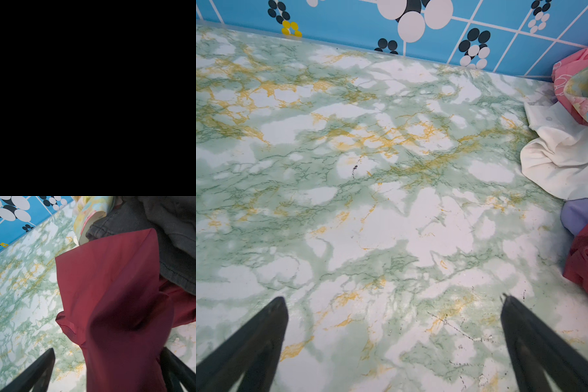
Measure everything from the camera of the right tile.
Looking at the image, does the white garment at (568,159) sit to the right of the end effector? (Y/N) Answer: Y
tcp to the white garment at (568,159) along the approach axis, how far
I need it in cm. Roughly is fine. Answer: 31 centimetres from the fingertips.
